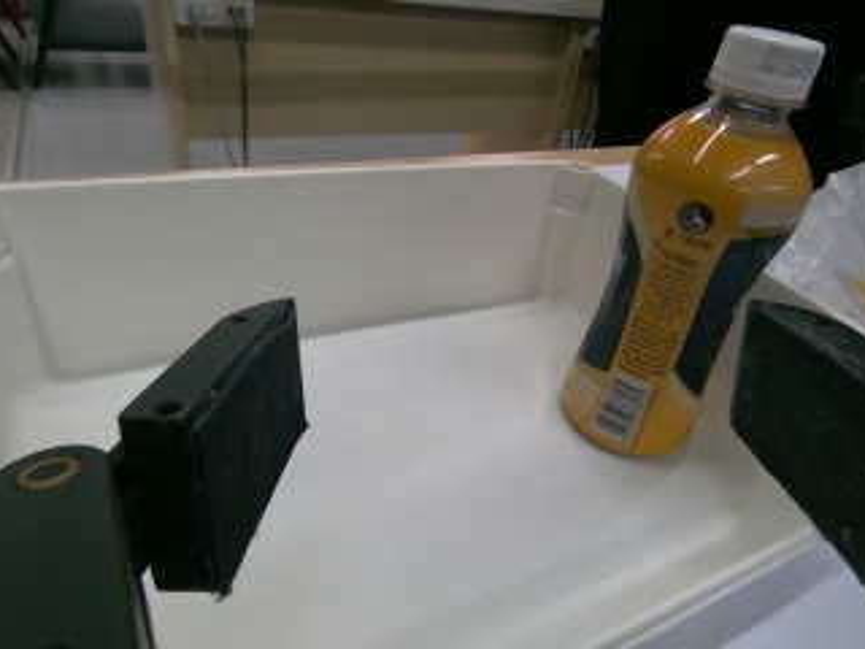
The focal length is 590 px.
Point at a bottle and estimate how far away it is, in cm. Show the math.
Position in the image: (685, 258)
Edges: (590, 442), (793, 35)
Span in the image = √((793 - 590)² + (442 - 35)²) = 455 px
True span ≈ 16.5 cm
Depth = focal length · true span / span in the image = 590 · 16.5 / 455 = 21.4 cm
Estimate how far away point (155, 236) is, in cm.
24.2
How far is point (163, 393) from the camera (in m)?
0.07
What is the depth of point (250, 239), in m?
0.26
